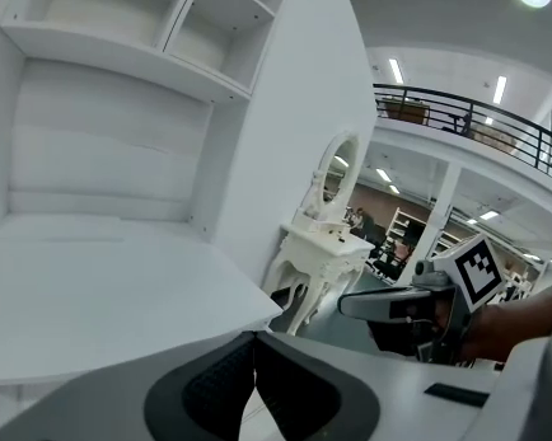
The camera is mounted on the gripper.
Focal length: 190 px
Between point <314, 364> and point <337, 318>, the nearer to the camera turns out to be point <314, 364>.
Taking depth into account, point <300, 291> and point <408, 92> are four hundred fifty-four centimetres apart.
When point <408, 92> and point <300, 291> are compared by distance to the camera, the closer is point <300, 291>.
